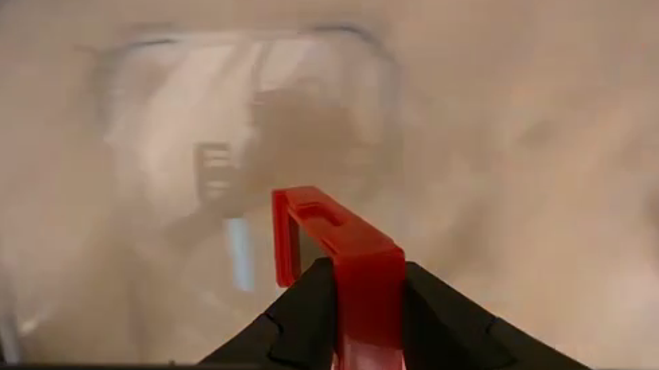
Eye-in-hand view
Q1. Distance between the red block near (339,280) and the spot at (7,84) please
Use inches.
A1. 8

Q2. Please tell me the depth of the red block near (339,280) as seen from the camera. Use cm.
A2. 9

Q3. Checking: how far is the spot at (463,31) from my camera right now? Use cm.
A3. 22

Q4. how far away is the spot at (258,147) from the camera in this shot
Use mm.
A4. 220

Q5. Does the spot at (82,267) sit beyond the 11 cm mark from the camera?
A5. yes

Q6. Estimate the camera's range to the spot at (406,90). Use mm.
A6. 224

